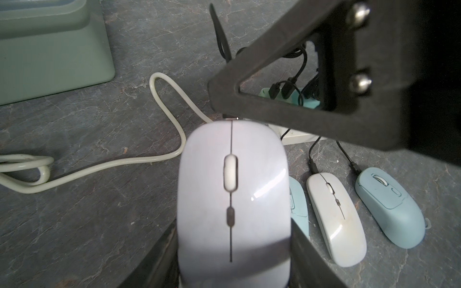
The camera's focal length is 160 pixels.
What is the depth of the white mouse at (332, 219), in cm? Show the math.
Physical size ≈ 5.5 cm
Edge pixels: (319, 224), (356, 211)
Size in the image = √((356 - 319)² + (224 - 211)²) = 39 px
Depth = focal length · physical size / size in the image = 160 · 5.5 / 39 = 22.6 cm
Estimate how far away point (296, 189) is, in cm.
21.4
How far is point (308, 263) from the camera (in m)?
0.067
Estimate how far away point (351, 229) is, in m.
0.205
